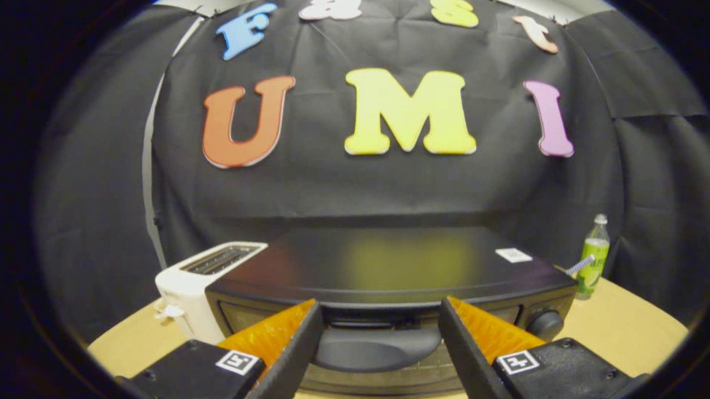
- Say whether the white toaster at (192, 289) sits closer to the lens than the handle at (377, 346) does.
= No.
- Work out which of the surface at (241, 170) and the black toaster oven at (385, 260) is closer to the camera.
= black toaster oven at (385, 260)
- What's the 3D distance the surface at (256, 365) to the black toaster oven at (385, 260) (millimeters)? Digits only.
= 173
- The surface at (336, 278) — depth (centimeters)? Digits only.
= 18.3
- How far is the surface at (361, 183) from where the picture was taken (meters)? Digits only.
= 0.576
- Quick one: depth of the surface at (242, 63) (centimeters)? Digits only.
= 61.3
